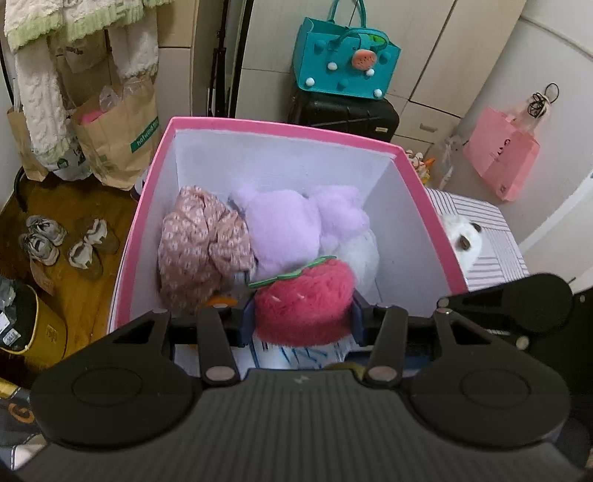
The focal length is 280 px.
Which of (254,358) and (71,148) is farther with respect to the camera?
(71,148)

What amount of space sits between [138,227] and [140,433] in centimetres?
11.9

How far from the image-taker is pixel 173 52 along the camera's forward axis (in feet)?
2.606

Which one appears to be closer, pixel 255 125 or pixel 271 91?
pixel 255 125

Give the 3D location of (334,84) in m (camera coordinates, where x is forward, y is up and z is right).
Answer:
(0.742, 0.432, 0.105)

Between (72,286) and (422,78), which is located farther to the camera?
(422,78)

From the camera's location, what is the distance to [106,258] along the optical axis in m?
0.838

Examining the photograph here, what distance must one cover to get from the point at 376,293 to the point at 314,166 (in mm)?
135

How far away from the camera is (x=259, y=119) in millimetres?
995

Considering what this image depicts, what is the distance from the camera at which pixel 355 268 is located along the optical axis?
22.5 cm

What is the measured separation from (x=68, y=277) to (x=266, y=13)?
1.131 metres

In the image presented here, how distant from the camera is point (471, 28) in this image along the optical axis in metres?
0.692

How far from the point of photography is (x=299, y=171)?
245 millimetres

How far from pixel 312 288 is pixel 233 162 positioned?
5.70 inches

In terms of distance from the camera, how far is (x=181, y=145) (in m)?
0.205

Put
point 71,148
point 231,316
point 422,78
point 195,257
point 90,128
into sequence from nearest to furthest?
point 231,316
point 195,257
point 90,128
point 71,148
point 422,78

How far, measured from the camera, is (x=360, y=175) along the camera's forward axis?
0.835 ft

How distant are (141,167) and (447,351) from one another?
1.003 m

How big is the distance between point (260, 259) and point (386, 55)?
75.5 cm

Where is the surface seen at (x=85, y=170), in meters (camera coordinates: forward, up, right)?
(0.769, 0.216, -0.782)

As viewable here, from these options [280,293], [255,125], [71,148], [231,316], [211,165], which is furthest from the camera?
[71,148]

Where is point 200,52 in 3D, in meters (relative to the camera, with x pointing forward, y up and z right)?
(0.862, 0.684, -0.382)

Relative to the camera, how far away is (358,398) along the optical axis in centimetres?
4.9
